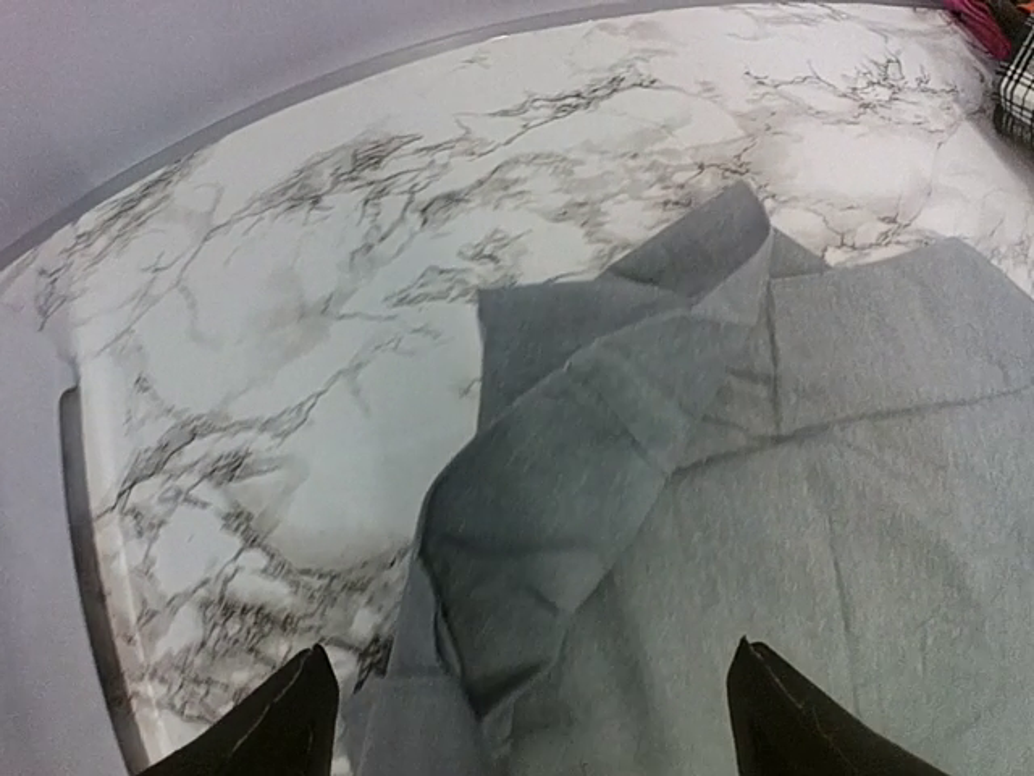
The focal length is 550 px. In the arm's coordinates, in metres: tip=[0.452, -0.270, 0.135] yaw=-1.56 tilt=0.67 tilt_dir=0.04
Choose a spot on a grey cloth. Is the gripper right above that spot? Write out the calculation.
Grey cloth: pixel (737, 437)
Going straight down, the gripper lands at: (538, 616)
Offset right in the image ≈ 0.088 m
Offset up in the image ≈ 0.066 m
Image right, in the arm's axes = (cos(yaw), sin(yaw)) = (cos(-1.56), sin(-1.56)) = (0.011, -1.000)
Image up, in the arm's axes = (-sin(yaw), cos(yaw)) = (1.000, 0.011)
Move = offset right × image right + offset up × image up = 0.088 × (0.011, -1.000) + 0.066 × (1.000, 0.011) = (0.067, -0.087) m
Target = tip + move = (0.452, -0.270) + (0.067, -0.087) = (0.519, -0.357) m
Distance to move = √(0.067² + (-0.087)²) = 0.110 m
Lined up (within 0.02 m)? 0.110 ≥ 0.02, so no
